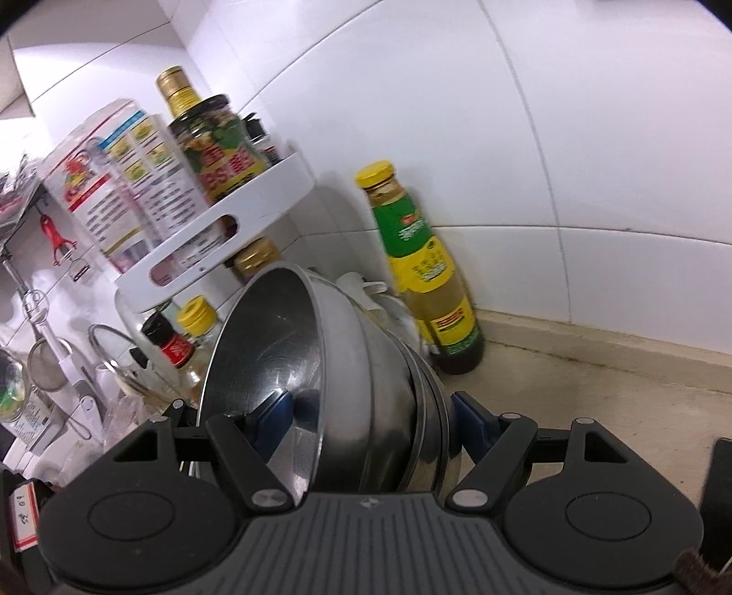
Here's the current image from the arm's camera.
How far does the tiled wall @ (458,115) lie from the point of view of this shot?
around 25.6cm
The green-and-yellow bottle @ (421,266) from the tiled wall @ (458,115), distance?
around 14.9cm
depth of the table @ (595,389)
around 30.6cm
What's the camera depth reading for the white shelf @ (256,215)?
around 25.3cm
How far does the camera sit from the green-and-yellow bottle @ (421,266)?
around 32.6cm
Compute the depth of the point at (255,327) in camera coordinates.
around 16.5cm
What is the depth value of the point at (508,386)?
around 36.8cm
